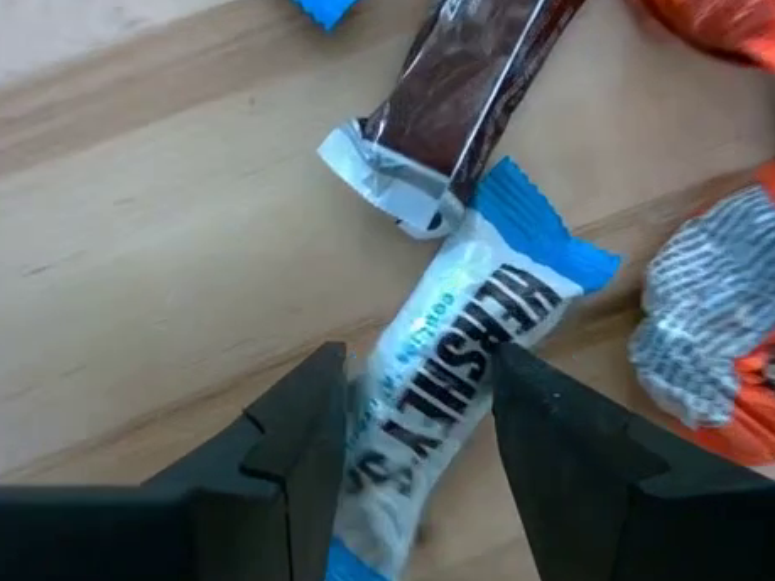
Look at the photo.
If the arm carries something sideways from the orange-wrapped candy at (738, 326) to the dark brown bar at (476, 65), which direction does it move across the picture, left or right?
left
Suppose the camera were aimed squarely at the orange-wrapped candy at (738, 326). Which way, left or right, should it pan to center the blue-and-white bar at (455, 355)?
left
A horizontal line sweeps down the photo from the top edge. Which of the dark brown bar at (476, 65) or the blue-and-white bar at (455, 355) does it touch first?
the dark brown bar
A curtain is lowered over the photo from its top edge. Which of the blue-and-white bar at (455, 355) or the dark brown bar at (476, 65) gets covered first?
the dark brown bar
